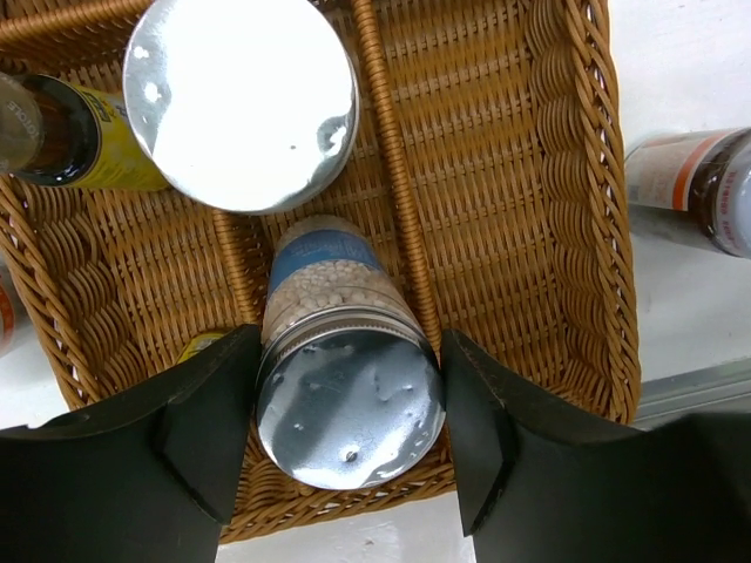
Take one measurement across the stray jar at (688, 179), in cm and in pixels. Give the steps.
Actual size ≈ 5.7 cm
Edges: (688, 134), (688, 244)
Apparent size = 244 - 134 = 110 px
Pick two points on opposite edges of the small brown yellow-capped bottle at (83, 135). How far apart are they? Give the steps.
Actual size ≈ 3.4 cm
Edges: (81, 186), (86, 88)
Apparent size = √((86 - 81)² + (186 - 88)²) = 98 px
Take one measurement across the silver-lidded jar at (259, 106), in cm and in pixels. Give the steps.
Actual size ≈ 5.7 cm
Edges: (126, 106), (358, 106)
Apparent size = 358 - 126 = 232 px
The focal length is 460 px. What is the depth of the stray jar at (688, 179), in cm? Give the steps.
Distance from the camera = focal length × actual size / apparent size = 460 × 5.7 / 110 = 23.8 cm
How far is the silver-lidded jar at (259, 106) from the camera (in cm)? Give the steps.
Distance from the camera = focal length × actual size / apparent size = 460 × 5.7 / 232 = 11.3 cm
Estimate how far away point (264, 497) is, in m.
0.261
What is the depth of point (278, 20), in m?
0.110
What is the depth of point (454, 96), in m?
0.256
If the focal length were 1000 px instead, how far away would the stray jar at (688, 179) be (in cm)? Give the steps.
Distance from the camera = focal length × actual size / apparent size = 1000 × 5.7 / 110 = 51.8 cm
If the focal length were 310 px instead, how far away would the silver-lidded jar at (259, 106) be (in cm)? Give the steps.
Distance from the camera = focal length × actual size / apparent size = 310 × 5.7 / 232 = 7.6 cm
